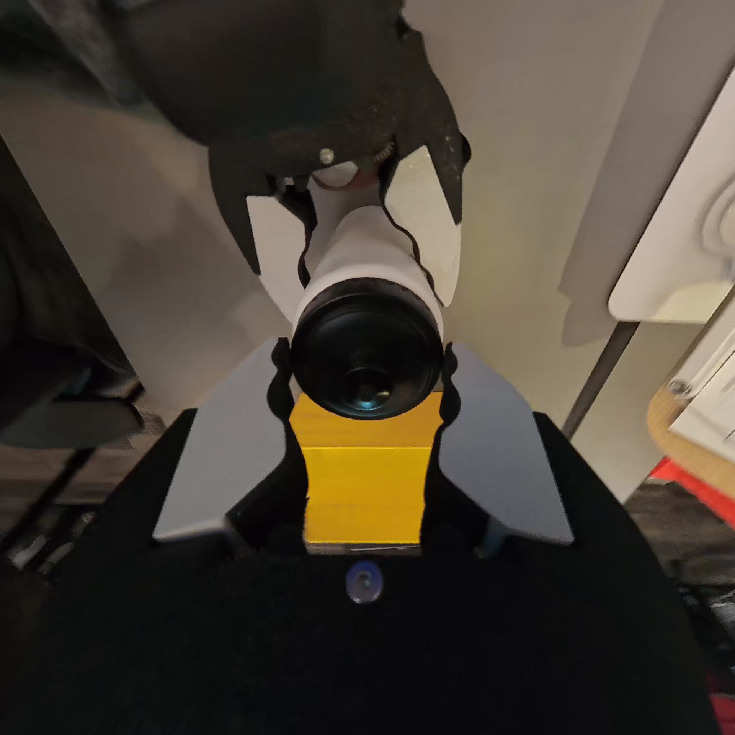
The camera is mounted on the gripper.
**How much larger is the depth of the surface at 128,433 than that of the surface at 22,270, in cm? Digits only.**
8.5

**How much distance separates the camera from the surface at 310,347, in cm? Digits only.**
12.4

**What depth does the camera see the surface at 544,44 at, in cm? Digits only.**
21.5

**nearer the camera? the surface at 37,531 or the surface at 397,16**
surface at 397,16

**Please tell me the depth of the surface at 61,408 as seen from the camera. (in cm) Digits only.**
41.1

**Give an estimate of the distance between the surface at 128,433 and the surface at 397,16. (in cm) Digits only.**
53.7

